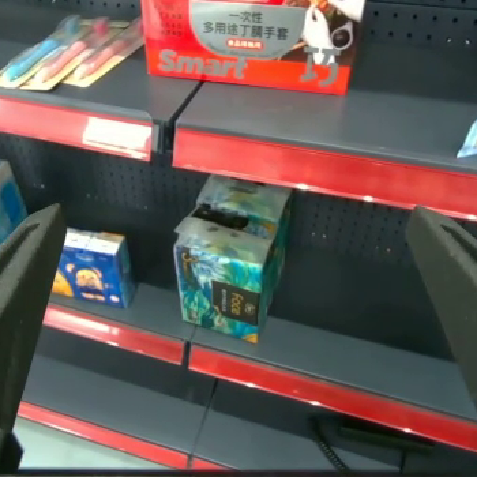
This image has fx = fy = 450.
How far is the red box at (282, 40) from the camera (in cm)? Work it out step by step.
Real size ≈ 22.9 cm
Endpoints: (146, 40), (359, 40)
Size in the image = 359 - 146 = 213 px
Depth = focal length * real size / size in the image = 450 * 22.9 / 213 = 48.4 cm
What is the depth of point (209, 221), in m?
0.634
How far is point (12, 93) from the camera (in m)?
0.490
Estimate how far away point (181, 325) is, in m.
0.729
